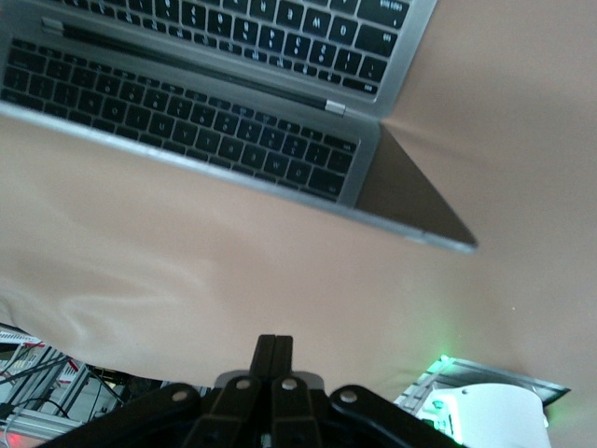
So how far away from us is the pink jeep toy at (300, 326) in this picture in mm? I don't see the pink jeep toy anywhere in the frame.
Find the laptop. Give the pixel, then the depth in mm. (233, 141), 317 mm
